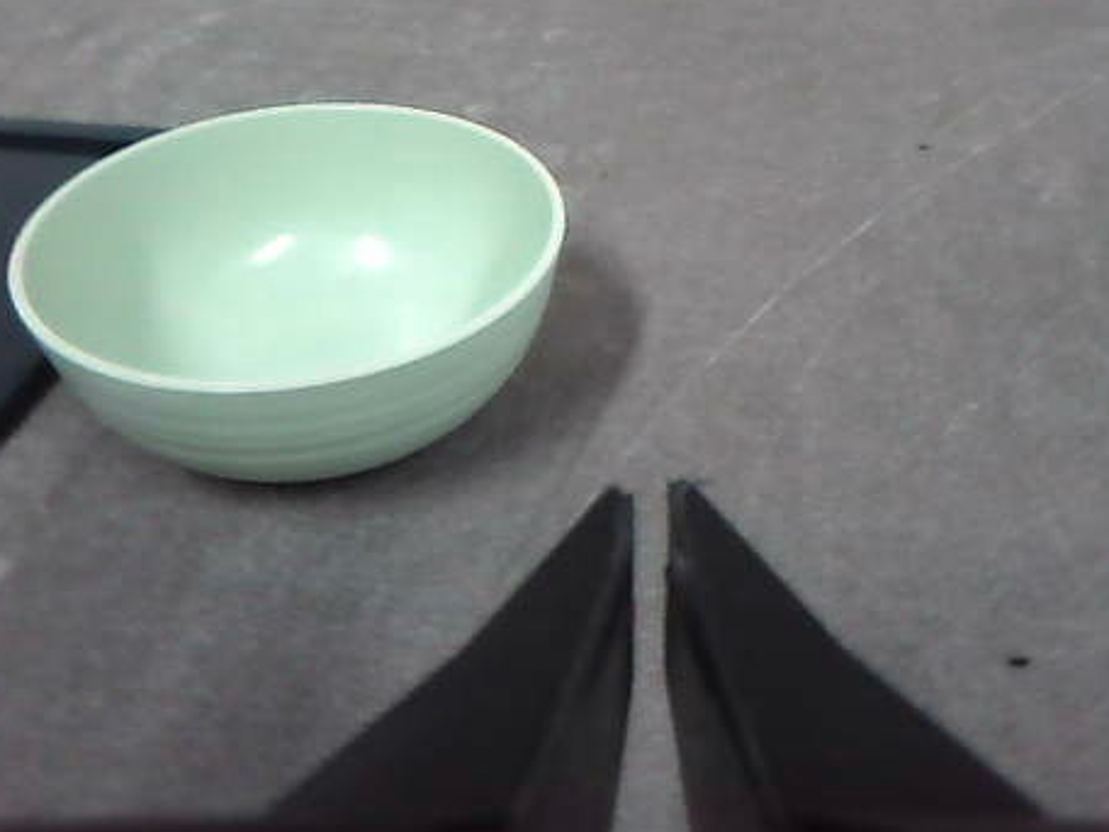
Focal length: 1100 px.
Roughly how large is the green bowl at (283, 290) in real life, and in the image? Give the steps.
Actual size ≈ 12.4 cm
Opposite edges: (10, 293), (548, 293)
Size in pixels = 548 - 10 = 538 px
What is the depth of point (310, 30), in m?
0.535
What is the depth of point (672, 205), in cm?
40.9
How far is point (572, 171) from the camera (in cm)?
42.9
